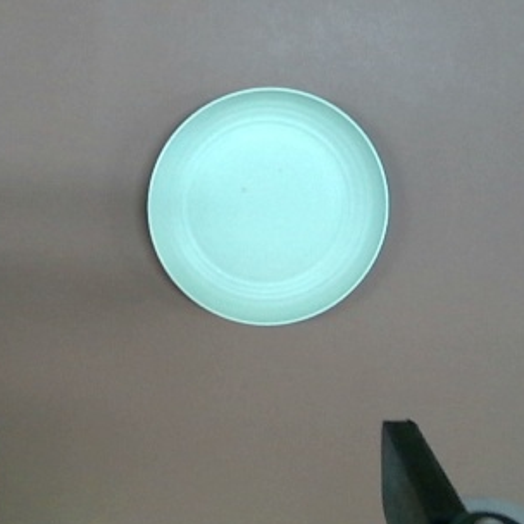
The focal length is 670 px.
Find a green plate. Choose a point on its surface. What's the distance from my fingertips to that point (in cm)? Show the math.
Where the fingertips would meet: at (185, 435), depth ≈ 16.4 cm
Green plate: at (268, 205), depth ≈ 63.8 cm
Forward = object depth - fingertip depth = 63.8 - 16.4 = 47.4 cm
Right of the fingertips ≈ 4.7 cm
Down from the fingertips ≈ -4.7 cm
Distance = sqrt(forward^2 + right^2 + down^2) = sqrt(47.4^2 + 4.7^2 + (-4.7)^2) = 47.9 cm
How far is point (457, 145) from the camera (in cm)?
63.4
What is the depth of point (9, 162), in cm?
63.6
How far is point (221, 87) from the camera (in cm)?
62.7
